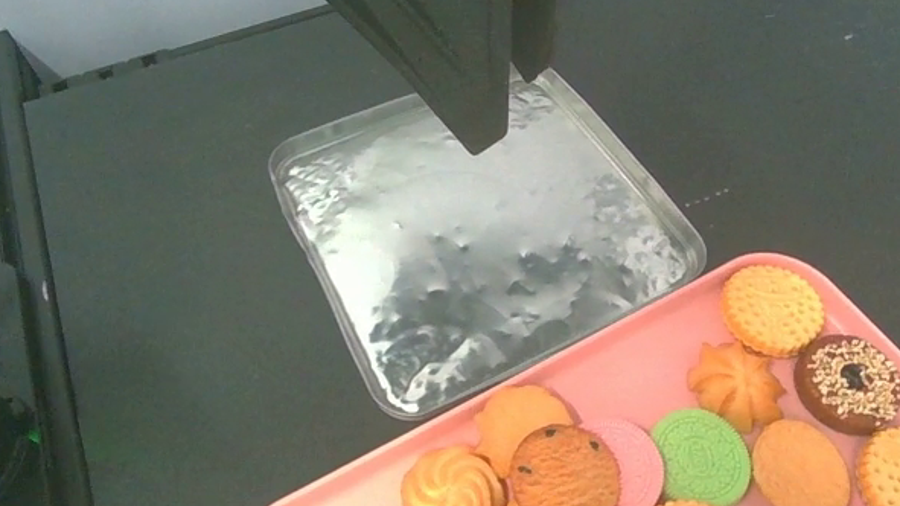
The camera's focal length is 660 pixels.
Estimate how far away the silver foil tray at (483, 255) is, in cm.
37.2
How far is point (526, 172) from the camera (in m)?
0.38
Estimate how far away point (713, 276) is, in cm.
32.5
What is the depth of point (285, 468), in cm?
27.9
